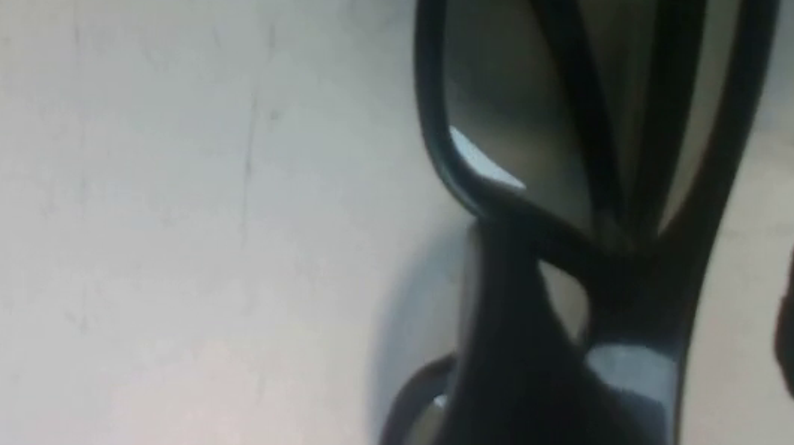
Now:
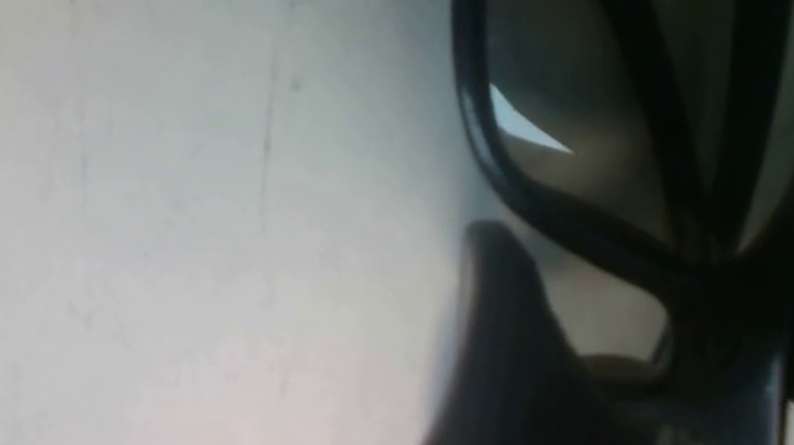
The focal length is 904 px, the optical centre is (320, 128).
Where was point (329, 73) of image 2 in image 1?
[303, 106]
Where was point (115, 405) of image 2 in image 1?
[105, 404]
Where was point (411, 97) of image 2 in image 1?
[375, 127]
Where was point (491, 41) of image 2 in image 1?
[445, 79]
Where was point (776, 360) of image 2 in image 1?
moved
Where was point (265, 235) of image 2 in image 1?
[244, 248]
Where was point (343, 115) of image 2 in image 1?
[315, 142]
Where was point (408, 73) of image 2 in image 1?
[373, 106]
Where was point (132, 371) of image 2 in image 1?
[121, 372]
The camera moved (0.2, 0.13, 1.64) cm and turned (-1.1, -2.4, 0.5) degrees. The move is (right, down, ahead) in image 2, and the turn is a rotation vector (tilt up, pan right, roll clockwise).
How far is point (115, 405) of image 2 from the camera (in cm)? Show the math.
Match in image 1: (105, 404)
Lens distortion: small
Corrected for the turn = (105, 404) rotated by (1.1, 2.4, -0.5) degrees = (148, 384)
Parallax in x = 148 - 115 = 33 px
Pixels from centre = 148 - 320 = -172 px
Depth = (focal length * move right - pixels from centre * move ahead) / parallax = (904 * 0.2 - (-172) * 1.64) / 33 = (180.8 - (-282.08)) / 33 = 462.88 / 33 = 14.0 cm
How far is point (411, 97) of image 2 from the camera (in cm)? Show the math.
Match in image 1: (375, 127)
Lens distortion: small
Corrected for the turn = (375, 127) rotated by (1.1, 2.4, -0.5) degrees = (413, 109)
Parallax in y = 109 - 97 = 12 px
Pixels from centre = 109 - 128 = -19 px
Depth = (focal length * move down - pixels from centre * move ahead) / parallax = (904 * 0.13 - (-19) * 1.64) / 12 = (117.52 - (-31.16)) / 12 = 148.68 / 12 = 12.4 cm
